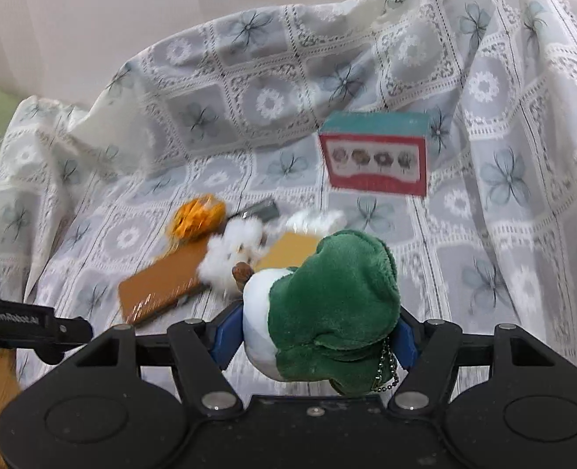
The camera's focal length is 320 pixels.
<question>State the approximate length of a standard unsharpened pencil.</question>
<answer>about 19 centimetres</answer>
<question>Report the depth value at the spot at pixel x=197, y=216. Report lengths in m. Just the number.</question>
<answer>0.395</answer>
<question>How far do you reckon the spot at pixel x=197, y=216 is from the spot at pixel x=261, y=210? Report lengths in m. Just the number.</question>
<answer>0.084</answer>
<question>What is the distance between the camera and the brown flat case at pixel x=162, y=289? Report lengths in m. Just the number.</question>
<answer>0.361</answer>
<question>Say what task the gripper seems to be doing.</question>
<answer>holding a soft plush item</answer>
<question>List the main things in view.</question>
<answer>green and white plush item, brown case, orange item, white fluffy item, teal and red box, patterned cloth, black gripper</answer>
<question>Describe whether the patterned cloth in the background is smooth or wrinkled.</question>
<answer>The cloth is draped and wrinkled, with loose folds towards the back.</answer>
